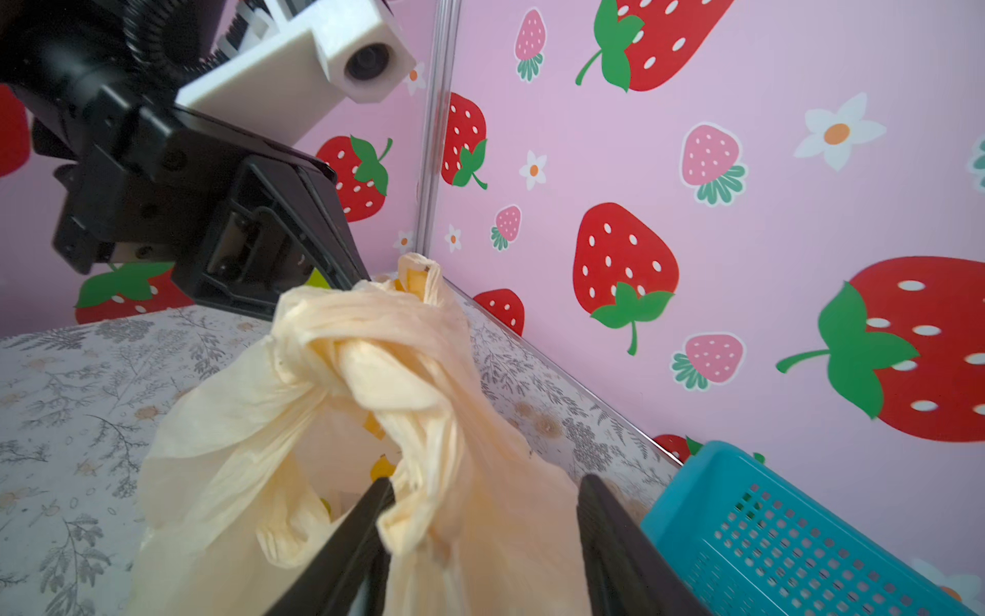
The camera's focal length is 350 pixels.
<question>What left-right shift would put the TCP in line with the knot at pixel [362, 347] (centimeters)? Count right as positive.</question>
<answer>-3.1</answer>
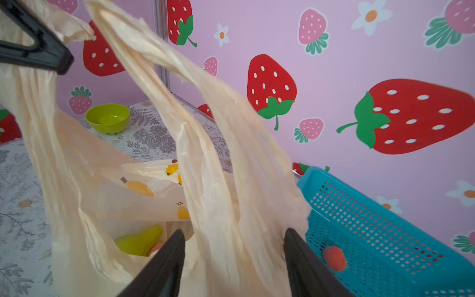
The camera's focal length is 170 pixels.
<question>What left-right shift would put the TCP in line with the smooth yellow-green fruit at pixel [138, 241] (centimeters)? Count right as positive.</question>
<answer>-16.3</answer>
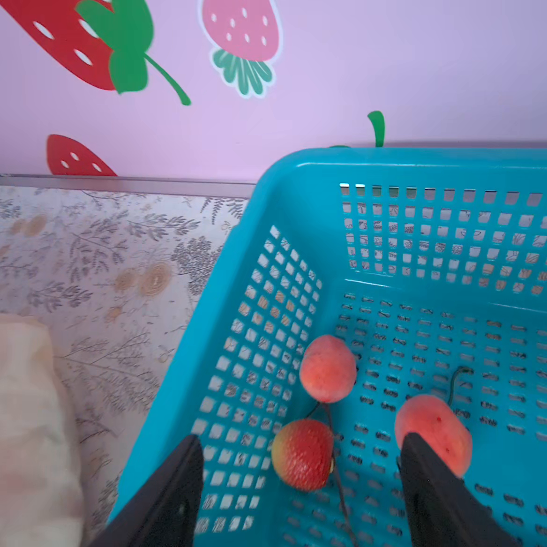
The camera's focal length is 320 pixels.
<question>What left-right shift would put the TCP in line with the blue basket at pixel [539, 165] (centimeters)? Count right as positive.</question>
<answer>12.2</answer>
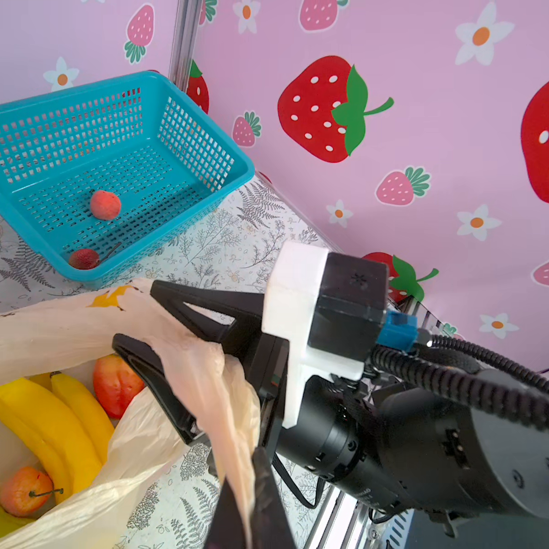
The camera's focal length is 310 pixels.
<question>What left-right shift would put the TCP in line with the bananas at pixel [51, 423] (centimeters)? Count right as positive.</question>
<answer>-20.6</answer>
